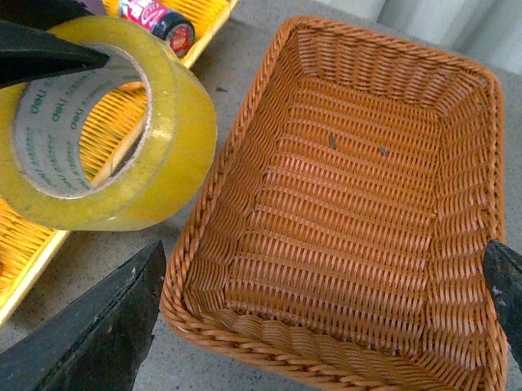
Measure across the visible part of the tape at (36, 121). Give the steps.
Real size ≈ 10.4 cm
Edges: (29, 219), (173, 53)
Size in the image = √((173 − 29)² + (219 − 53)²) = 220 px
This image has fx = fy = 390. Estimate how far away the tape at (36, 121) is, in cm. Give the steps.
Depth = focal length × real size ÷ size in the image = 390 × 10.4 ÷ 220 = 18.4 cm
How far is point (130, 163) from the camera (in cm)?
17.3
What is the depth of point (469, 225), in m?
0.325
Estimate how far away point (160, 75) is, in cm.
18.2
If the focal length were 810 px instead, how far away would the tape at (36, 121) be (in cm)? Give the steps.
Depth = focal length × real size ÷ size in the image = 810 × 10.4 ÷ 220 = 38.3 cm
